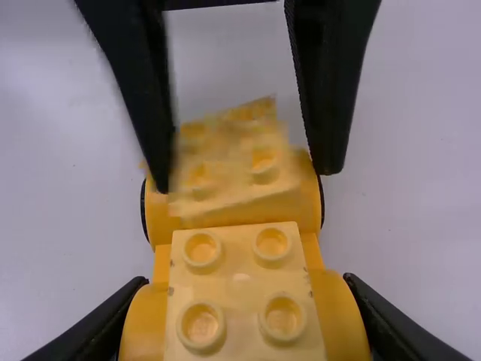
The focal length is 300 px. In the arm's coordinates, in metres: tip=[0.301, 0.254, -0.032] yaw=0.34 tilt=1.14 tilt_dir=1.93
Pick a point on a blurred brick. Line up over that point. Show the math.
Blurred brick: at (234, 161)
Spot straight below the gripper: (243, 292)
Offset right in the picture ≈ 0.000 m
Offset up in the picture ≈ 0.023 m
Picture right, in the arm's axes = (cos(yaw), sin(yaw)) = (cos(0.34), sin(0.34)) = (0.943, 0.333)
Picture up, in the arm's axes = (-sin(yaw), cos(yaw)) = (-0.333, 0.943)
Move = offset right · picture right + offset up · picture up = 0.000 · (0.943, 0.333) + 0.023 · (-0.333, 0.943) = (-0.008, 0.022) m
New position = tip + move = (0.301, 0.254) + (-0.008, 0.022) = (0.293, 0.276) m
Length of the move = √((-0.008)² + 0.022²) = 0.023 m
Lined up to begin with (within 0.02 m)? 0.023 ≥ 0.02, so no
